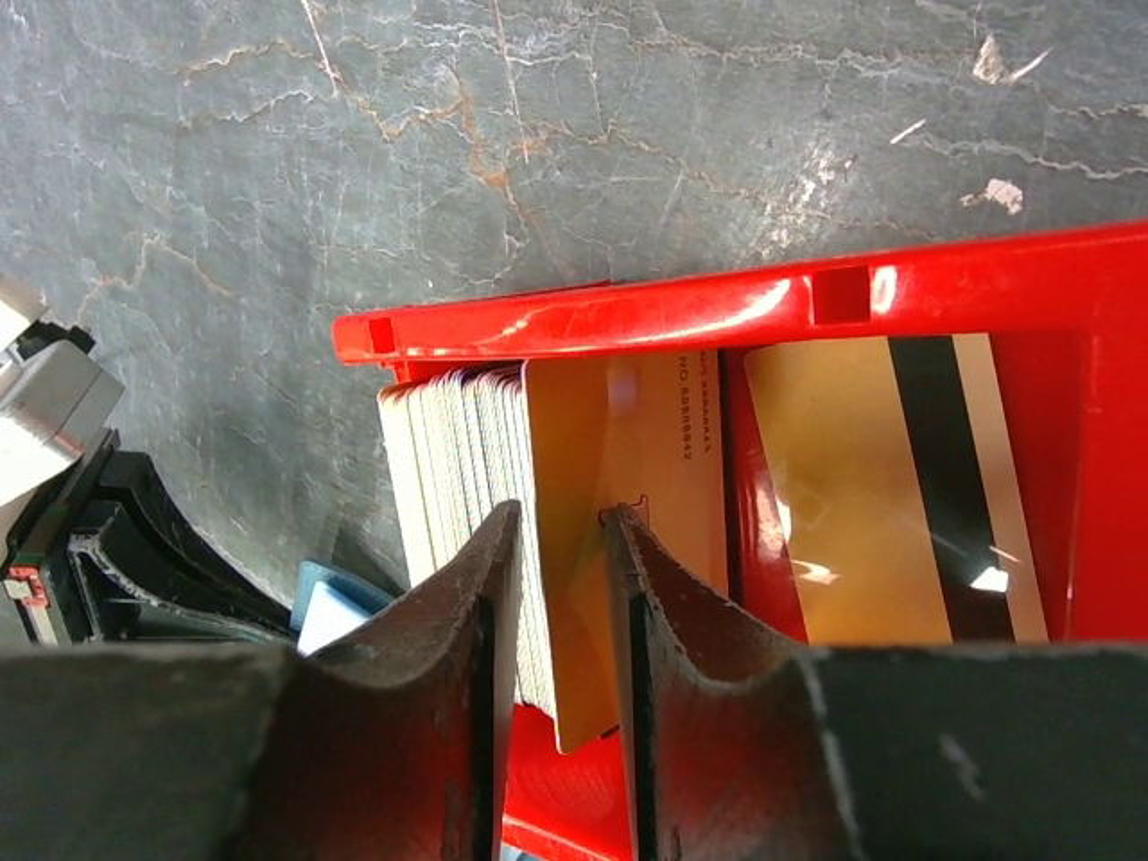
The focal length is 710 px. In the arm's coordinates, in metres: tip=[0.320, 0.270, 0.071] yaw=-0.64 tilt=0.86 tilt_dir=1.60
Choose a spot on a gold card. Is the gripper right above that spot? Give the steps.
Gold card: pixel (879, 483)
Going straight down, the gripper lands at: (687, 452)
Gap right in the image ≈ 0.054 m
Gap up in the image ≈ 0.004 m
Image right, in the arm's axes = (cos(yaw), sin(yaw)) = (cos(-0.64), sin(-0.64)) = (0.802, -0.597)
Image up, in the arm's axes = (-sin(yaw), cos(yaw)) = (0.597, 0.802)
Move = gap right × image right + gap up × image up = 0.054 × (0.802, -0.597) + 0.004 × (0.597, 0.802) = (0.046, -0.029) m
Goal = tip + move = (0.320, 0.270) + (0.046, -0.029) = (0.366, 0.241) m
Length of the move = √(0.046² + (-0.029)²) = 0.054 m
Lined up (within 0.02 m)? 0.054 ≥ 0.02, so no
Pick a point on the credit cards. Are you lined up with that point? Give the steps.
Credit cards: pixel (449, 483)
Going straight down, the gripper lands at: (687, 452)
Gap right in the image ≈ -0.023 m
Gap up in the image ≈ 0.005 m (measured in the arm's xy plane; from this camera angle, the point appears below the landing spot)
Image right, in the arm's axes = (cos(yaw), sin(yaw)) = (cos(-0.64), sin(-0.64)) = (0.802, -0.597)
Image up, in the arm's axes = (-sin(yaw), cos(yaw)) = (0.597, 0.802)
Move = gap right × image right + gap up × image up = -0.023 × (0.802, -0.597) + 0.005 × (0.597, 0.802) = (-0.015, 0.018) m
Goal = tip + move = (0.320, 0.270) + (-0.015, 0.018) = (0.305, 0.288) m
Length of the move = √((-0.015)² + 0.018²) = 0.023 m
Lined up (within 0.02 m)? 0.023 ≥ 0.02, so no
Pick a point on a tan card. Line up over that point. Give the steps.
Tan card: pixel (655, 467)
Going straight down, the gripper lands at: (687, 452)
Gap right in the image ≈ 0.013 m (measured in the arm's xy plane; from this camera angle, the point appears left of the landing spot)
Gap up in the image ≈ 0.009 m (measured in the arm's xy plane; from this camera angle, the point appears below the landing spot)
Image right, in the arm's axes = (cos(yaw), sin(yaw)) = (cos(-0.64), sin(-0.64)) = (0.802, -0.597)
Image up, in the arm's axes = (-sin(yaw), cos(yaw)) = (0.597, 0.802)
Move = gap right × image right + gap up × image up = 0.013 × (0.802, -0.597) + 0.009 × (0.597, 0.802) = (0.016, -0.001) m
Goal = tip + move = (0.320, 0.270) + (0.016, -0.001) = (0.336, 0.269) m
Length of the move = √(0.016² + (-0.001)²) = 0.016 m
Lined up to begin with (within 0.02 m)? 0.016 < 0.02, so yes
